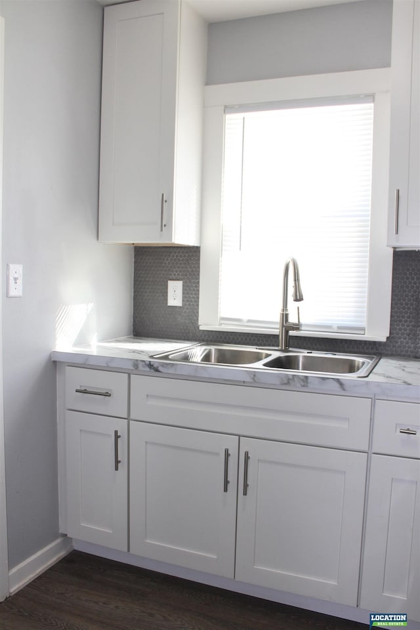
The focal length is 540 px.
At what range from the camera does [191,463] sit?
2.04m

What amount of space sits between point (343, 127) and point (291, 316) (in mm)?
867

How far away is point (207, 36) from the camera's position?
258 cm

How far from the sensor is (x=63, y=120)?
2236 millimetres

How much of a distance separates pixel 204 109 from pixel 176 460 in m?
1.63

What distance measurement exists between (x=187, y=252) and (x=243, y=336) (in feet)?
1.68

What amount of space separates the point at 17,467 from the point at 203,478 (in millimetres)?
721

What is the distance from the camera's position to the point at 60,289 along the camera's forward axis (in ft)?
7.47

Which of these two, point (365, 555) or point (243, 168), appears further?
point (243, 168)

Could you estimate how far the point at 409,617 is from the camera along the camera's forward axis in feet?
5.84

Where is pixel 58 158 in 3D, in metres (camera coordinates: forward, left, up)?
(2.22, 0.63, 0.65)

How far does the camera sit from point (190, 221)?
2512mm

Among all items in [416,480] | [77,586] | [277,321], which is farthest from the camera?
[277,321]

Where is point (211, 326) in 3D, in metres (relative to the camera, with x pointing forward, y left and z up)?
(2.64, -0.01, -0.06)

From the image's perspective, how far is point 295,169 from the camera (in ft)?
8.05

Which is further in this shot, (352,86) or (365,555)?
(352,86)

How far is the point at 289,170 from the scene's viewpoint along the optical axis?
247 cm

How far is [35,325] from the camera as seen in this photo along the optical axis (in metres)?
2.13

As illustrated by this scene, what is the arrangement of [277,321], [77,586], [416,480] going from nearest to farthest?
[416,480] < [77,586] < [277,321]

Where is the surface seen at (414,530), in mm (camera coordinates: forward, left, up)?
(1744, -664, -700)

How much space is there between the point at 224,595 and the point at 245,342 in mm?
1087

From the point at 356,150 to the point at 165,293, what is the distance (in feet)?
3.75

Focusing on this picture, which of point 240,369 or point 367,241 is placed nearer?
point 240,369
